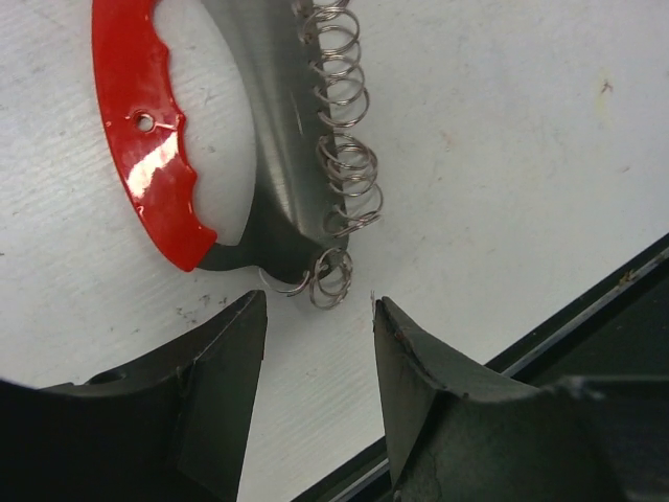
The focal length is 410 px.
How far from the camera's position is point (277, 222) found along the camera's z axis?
183mm

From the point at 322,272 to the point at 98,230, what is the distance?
95 millimetres

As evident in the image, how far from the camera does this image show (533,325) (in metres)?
0.242

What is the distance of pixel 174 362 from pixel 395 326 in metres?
0.055

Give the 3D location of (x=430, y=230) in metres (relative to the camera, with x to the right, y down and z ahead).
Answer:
(0.049, -0.013, 0.207)

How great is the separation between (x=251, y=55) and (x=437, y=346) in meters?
0.136

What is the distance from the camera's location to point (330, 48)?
0.174 m

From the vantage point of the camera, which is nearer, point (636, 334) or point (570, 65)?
point (570, 65)

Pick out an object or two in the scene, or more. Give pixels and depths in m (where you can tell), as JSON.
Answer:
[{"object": "grey metal plate", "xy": [274, 188], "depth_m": 0.180}, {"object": "red curved band", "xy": [146, 146]}]

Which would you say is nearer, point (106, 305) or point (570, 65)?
point (106, 305)

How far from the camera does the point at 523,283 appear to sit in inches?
9.17

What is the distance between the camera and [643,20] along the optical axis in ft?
0.722

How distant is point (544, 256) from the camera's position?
0.233 m

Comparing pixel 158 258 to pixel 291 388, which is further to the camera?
pixel 291 388

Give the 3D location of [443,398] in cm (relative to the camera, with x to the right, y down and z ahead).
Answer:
(1.7, 2.1, 6.1)

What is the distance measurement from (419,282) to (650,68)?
0.180m

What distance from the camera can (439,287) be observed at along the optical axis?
0.216m

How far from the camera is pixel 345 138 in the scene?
184mm
